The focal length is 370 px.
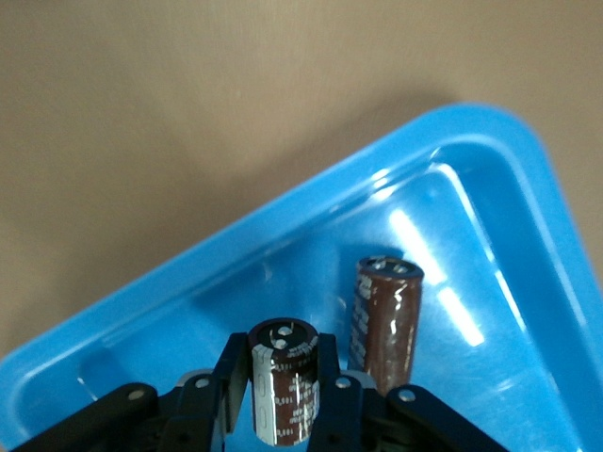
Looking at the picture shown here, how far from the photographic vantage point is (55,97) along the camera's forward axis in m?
0.158

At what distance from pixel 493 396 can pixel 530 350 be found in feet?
0.107

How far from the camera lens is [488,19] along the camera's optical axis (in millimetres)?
154

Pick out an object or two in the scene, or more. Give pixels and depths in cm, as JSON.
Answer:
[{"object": "upright dark capacitor", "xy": [281, 395], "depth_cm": 13.9}]

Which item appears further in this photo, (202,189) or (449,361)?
(449,361)

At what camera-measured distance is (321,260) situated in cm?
17.6

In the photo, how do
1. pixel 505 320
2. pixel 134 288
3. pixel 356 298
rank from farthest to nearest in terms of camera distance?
pixel 505 320, pixel 356 298, pixel 134 288

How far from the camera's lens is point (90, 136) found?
0.162 metres

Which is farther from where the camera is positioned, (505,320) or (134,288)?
(505,320)

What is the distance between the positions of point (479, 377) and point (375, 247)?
0.094 metres

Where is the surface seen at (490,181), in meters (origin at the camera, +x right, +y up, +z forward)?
(0.078, 0.020, 0.153)

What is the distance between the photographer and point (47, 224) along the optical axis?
0.561ft

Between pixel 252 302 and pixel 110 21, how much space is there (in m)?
0.138

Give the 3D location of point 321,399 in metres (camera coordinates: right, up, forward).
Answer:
(0.005, -0.053, 0.114)

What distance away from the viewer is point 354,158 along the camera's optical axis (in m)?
0.135

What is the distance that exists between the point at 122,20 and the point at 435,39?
0.133 m

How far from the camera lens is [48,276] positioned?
0.177 metres

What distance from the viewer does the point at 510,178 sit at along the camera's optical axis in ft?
0.468
